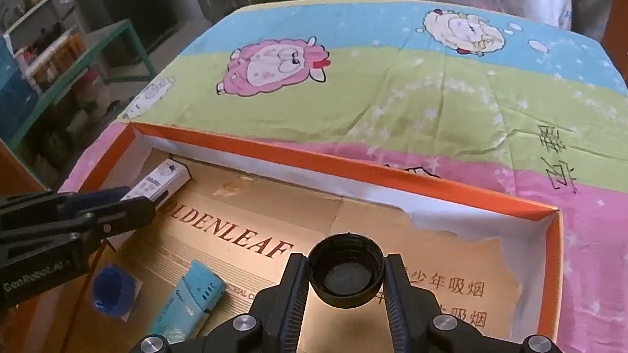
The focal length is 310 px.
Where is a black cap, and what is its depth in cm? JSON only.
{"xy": [347, 270], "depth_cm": 12.9}
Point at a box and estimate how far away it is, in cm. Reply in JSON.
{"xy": [353, 166], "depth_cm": 15.5}
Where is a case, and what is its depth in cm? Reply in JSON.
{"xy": [160, 179], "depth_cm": 18.8}
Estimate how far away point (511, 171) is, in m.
0.178
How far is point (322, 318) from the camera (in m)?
0.136
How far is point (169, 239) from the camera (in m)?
0.173
